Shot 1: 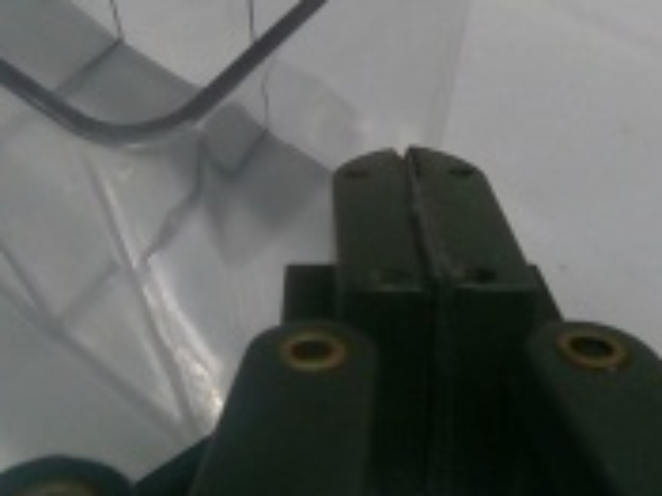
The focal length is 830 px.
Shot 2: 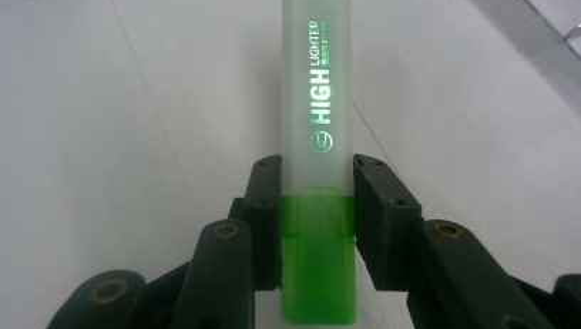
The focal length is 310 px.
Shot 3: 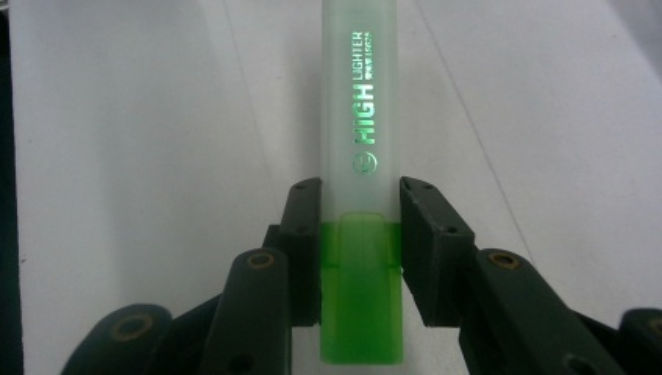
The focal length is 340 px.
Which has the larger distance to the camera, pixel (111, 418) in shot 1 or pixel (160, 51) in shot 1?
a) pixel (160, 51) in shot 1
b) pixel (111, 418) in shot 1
a
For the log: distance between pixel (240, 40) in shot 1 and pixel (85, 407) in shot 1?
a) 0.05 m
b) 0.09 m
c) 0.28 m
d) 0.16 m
b
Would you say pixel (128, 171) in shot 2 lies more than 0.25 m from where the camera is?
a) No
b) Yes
a
